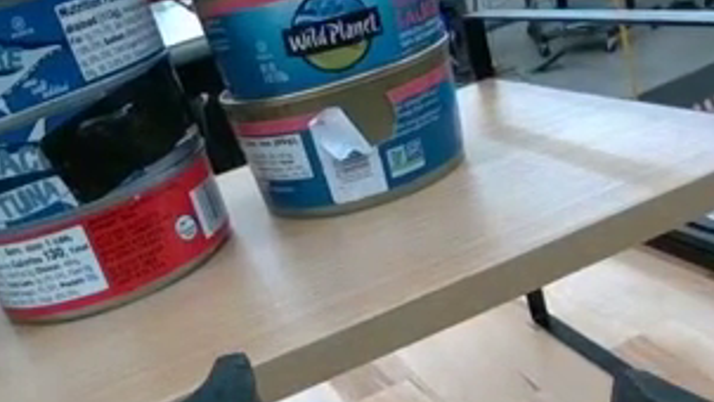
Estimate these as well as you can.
**Question:** Would you say the spot at pixel column 618, row 275 is behind the spot at pixel column 639, row 157, depth-wise, from the camera's view? (Y/N)
**Answer:** Y

**Question:** Would you say the spot at pixel column 365, row 159 is behind the spot at pixel column 544, row 280, depth-wise, from the camera's view? (Y/N)
**Answer:** Y

**Question:** Would you say the spot at pixel column 474, row 355 is behind the spot at pixel column 336, row 242, depth-wise, from the camera's view? (Y/N)
**Answer:** Y

**Question:** Give the depth of the spot at pixel column 483, row 289 relative to the camera.
**Answer:** ~7.7 inches

**Question:** Can you measure the spot at pixel column 639, row 157 to the spot at pixel column 618, row 275?
**Answer:** ~10.3 inches

**Question:** Tell me the distance between the spot at pixel column 483, row 289 and the spot at pixel column 365, row 159.
**Answer:** ~2.9 inches

**Question:** In three-dimensional space, how far apart are the spot at pixel column 544, row 280 and the spot at pixel column 474, row 355?
**Answer:** ~10.2 inches

